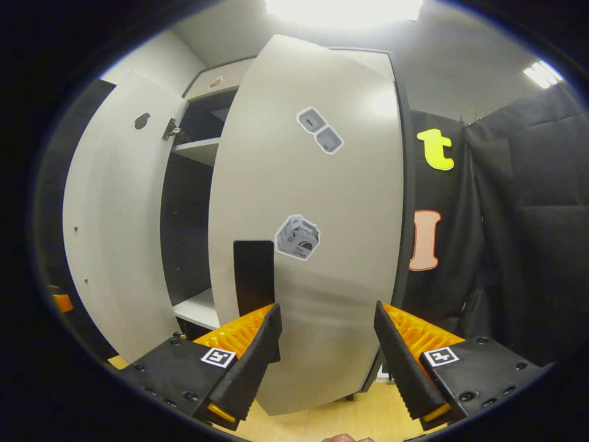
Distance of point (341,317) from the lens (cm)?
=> Roughly 24.5 centimeters from the viewpoint.
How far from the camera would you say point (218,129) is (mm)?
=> That's 520 millimeters.
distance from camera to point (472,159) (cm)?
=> Point (472,159) sits about 64.4 centimeters away.
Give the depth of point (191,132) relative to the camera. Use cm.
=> It's 41.2 centimeters away.
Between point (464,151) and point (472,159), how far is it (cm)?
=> 7.4 centimeters
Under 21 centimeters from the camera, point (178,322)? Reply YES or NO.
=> NO
